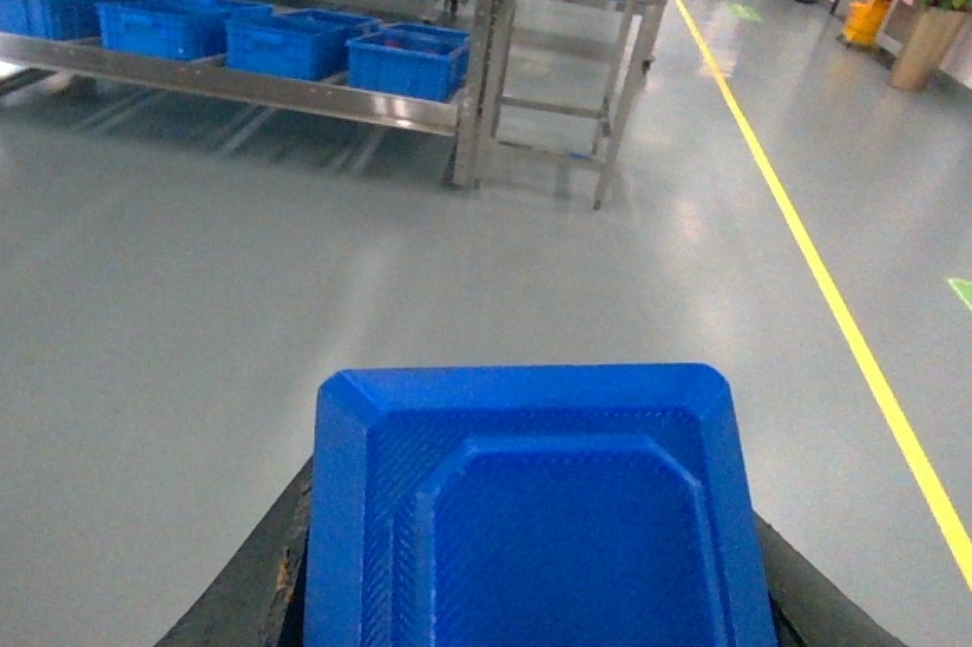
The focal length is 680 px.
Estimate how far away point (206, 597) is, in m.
0.07
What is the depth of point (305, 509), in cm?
7.3
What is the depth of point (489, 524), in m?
0.07
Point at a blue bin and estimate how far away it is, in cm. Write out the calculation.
Pixel: (534, 534)
Endpoints: (310, 535), (755, 535)
Apparent span = 755 - 310 = 445 px
True span ≈ 4.7 cm
Distance from the camera = focal length × true span / apparent span = 680 × 4.7 / 445 = 7.2 cm
